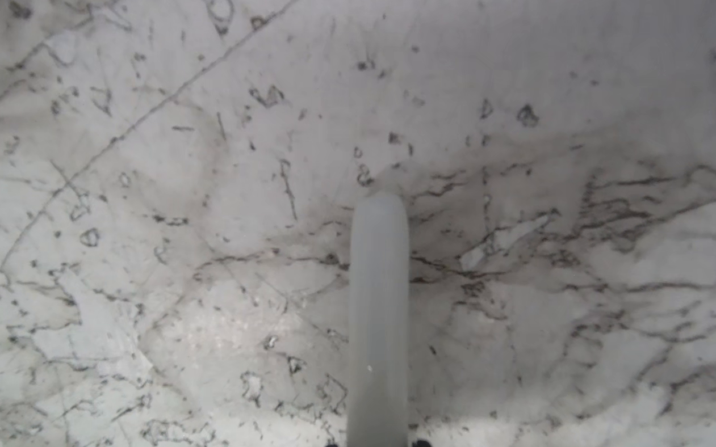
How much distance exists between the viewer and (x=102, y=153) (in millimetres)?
93

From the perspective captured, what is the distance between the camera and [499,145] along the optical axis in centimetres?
8.6

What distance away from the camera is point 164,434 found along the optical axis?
11.2 centimetres

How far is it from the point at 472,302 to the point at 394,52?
5.8cm

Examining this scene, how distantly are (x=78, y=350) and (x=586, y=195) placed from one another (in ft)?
0.456

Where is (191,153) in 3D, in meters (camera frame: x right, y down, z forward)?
(-0.039, -0.015, 0.092)

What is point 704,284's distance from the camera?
0.090m

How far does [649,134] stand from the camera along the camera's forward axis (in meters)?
0.083

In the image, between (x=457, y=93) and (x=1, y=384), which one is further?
(x=1, y=384)

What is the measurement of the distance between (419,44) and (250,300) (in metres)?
0.071

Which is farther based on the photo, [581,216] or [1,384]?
[1,384]

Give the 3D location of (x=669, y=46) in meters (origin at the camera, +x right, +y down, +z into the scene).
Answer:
(0.064, -0.034, 0.079)

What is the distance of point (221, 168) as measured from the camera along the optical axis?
9.2cm

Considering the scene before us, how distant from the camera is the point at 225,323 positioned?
0.335 feet

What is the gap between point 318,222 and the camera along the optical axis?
3.68 inches

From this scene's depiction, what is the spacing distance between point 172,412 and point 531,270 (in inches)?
4.23
